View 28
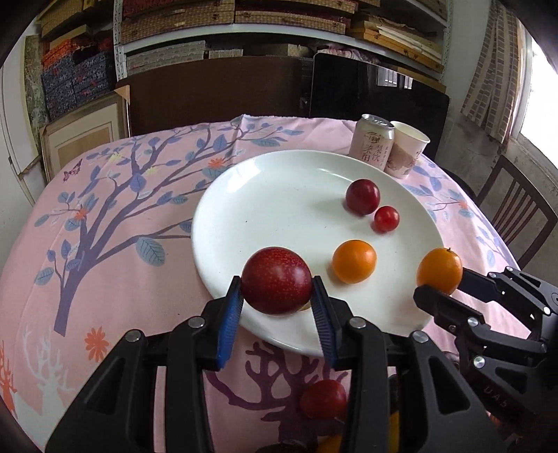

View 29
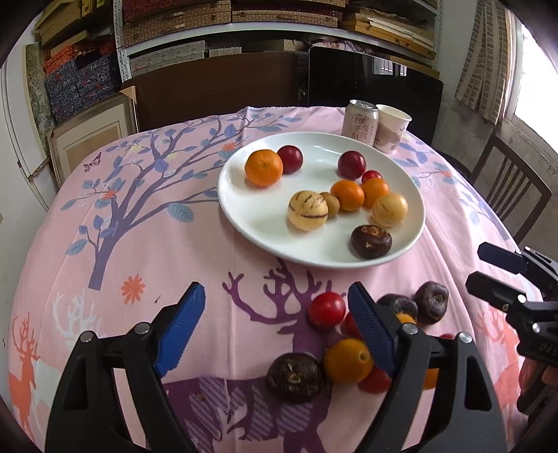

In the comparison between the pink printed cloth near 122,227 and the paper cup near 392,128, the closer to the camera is the pink printed cloth.
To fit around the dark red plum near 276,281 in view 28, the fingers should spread 37 millimetres.
